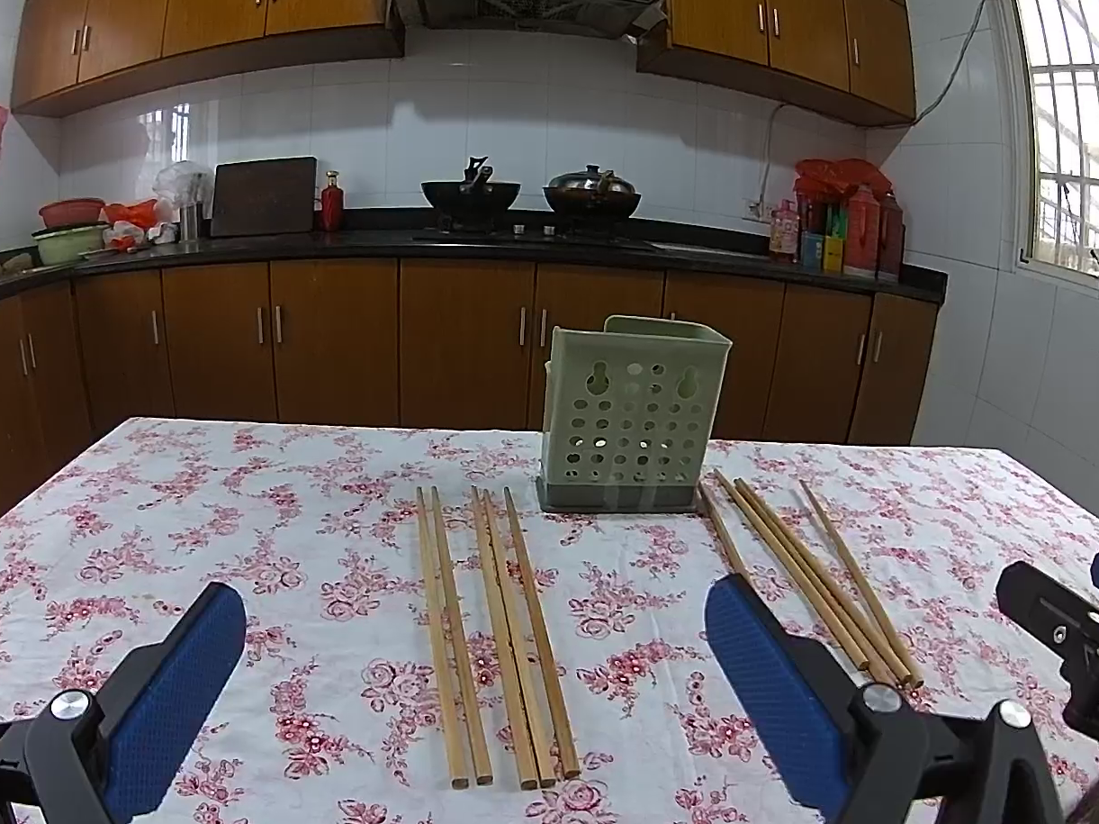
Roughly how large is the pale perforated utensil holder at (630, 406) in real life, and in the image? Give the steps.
True span ~ 15.5 cm
Edges: (627, 511), (642, 318)
Span in pixels = sqrt((642 - 627)**2 + (511 - 318)**2) = 194 px
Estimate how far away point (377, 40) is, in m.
1.533
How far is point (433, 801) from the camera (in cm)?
19.1
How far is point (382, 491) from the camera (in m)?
0.441
